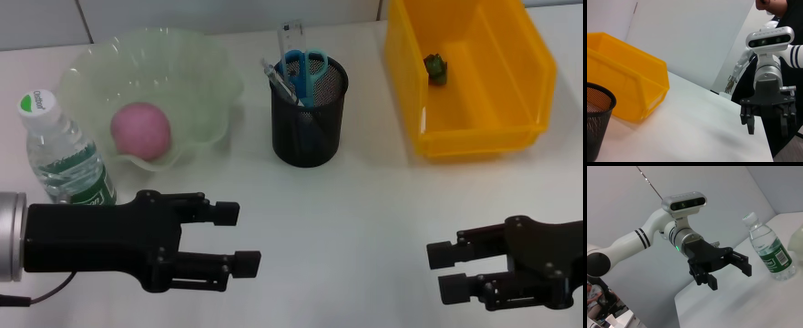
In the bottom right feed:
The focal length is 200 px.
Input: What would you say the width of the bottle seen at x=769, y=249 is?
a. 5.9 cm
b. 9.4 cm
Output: a
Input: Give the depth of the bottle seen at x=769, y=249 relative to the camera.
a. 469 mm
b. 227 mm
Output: a
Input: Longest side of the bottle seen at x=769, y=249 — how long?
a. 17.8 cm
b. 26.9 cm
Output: a
